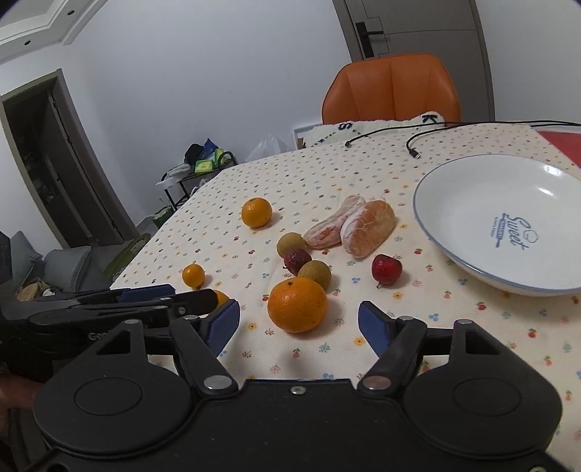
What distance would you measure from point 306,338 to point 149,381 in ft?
0.493

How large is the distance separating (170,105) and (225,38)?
70.9 cm

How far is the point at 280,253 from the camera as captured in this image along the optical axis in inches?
10.51

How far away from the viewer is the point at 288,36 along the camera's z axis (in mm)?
1339

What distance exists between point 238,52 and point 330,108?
3.675 feet

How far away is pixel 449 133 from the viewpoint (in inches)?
16.94

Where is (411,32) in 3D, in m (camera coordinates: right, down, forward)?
(0.663, -1.221, 1.143)

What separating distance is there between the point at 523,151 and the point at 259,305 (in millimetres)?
449

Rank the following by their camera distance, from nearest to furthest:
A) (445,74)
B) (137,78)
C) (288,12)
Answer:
1. (445,74)
2. (288,12)
3. (137,78)

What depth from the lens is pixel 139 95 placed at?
5.738 feet

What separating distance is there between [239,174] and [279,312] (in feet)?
1.423

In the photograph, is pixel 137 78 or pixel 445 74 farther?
pixel 137 78

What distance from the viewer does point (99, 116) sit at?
1928 mm

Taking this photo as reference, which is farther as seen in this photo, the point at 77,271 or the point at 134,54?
the point at 134,54

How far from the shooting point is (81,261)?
3.743ft

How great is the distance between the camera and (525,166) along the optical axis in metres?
0.216

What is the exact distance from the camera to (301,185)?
41.1 centimetres

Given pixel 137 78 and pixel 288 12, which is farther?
pixel 137 78

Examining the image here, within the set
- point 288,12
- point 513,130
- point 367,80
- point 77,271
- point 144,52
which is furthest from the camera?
point 144,52

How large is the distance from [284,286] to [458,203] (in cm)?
19.3

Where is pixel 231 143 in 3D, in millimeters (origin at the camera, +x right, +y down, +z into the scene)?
(-500, -714, 1897)

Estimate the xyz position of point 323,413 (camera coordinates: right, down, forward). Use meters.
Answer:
(0.005, 0.036, 0.048)

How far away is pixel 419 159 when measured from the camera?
36.9cm
